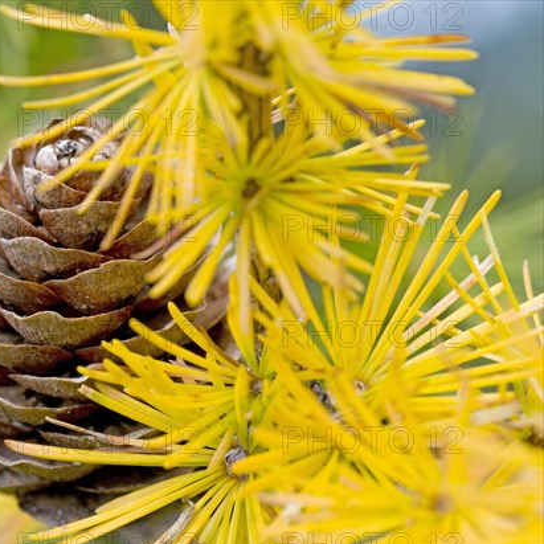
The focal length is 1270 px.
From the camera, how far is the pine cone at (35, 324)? approx. 10.1 centimeters
